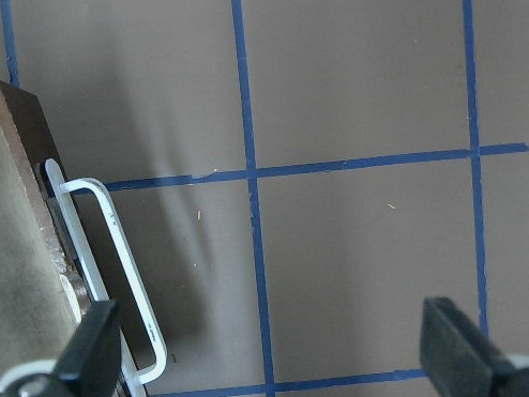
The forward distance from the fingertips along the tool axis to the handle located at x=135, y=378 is 0.205 metres.
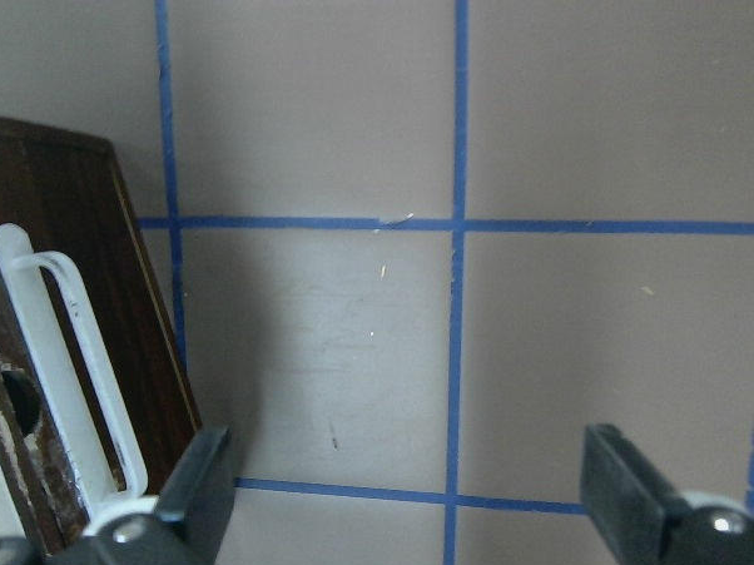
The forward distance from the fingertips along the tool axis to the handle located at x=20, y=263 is 0.185 metres.
